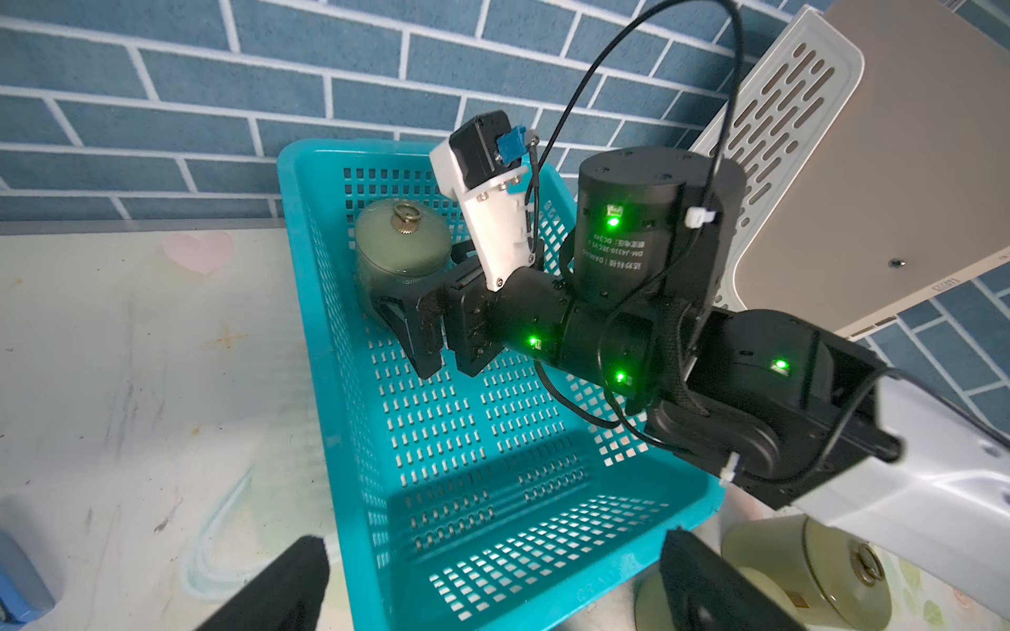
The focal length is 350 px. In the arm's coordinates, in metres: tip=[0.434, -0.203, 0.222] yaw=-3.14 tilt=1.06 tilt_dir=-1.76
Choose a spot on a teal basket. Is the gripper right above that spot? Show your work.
Teal basket: pixel (503, 509)
Spot straight below the gripper: (403, 560)
Error right in the picture: about 0.082 m
Error up in the picture: about 0.037 m
Picture right, in the arm's axes = (cos(yaw), sin(yaw)) = (cos(-3.14), sin(-3.14)) = (-1.000, -0.002)
Picture up, in the arm's axes = (-sin(yaw), cos(yaw)) = (0.002, -1.000)
Move = error right * picture right + error up * picture up = 0.082 * (-1.000, -0.002) + 0.037 * (0.002, -1.000) = (-0.082, -0.037) m
Goal = tip + move = (0.434, -0.203) + (-0.082, -0.037) = (0.352, -0.240) m
Distance to move = sqrt((-0.082)^2 + (-0.037)^2) = 0.090 m
Lined up (within 0.02 m)? 0.090 >= 0.02, so no
